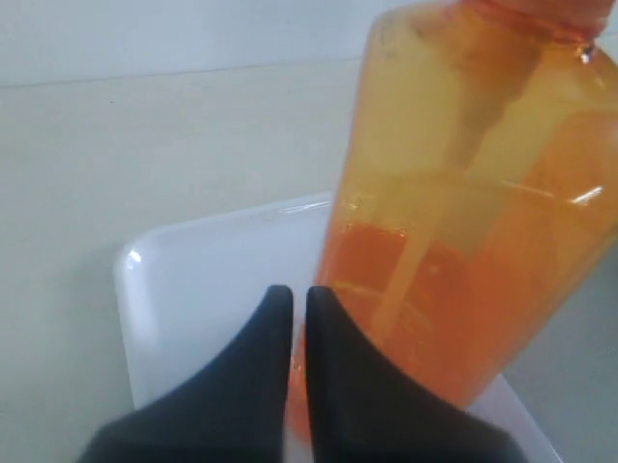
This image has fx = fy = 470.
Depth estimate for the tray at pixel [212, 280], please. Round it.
31 centimetres

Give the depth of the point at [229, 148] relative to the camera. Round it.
41 centimetres

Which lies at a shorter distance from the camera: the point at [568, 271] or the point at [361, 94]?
The point at [568, 271]

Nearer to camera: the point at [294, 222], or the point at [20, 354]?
The point at [20, 354]

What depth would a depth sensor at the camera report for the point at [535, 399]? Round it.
28 centimetres

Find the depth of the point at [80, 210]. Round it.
34 centimetres

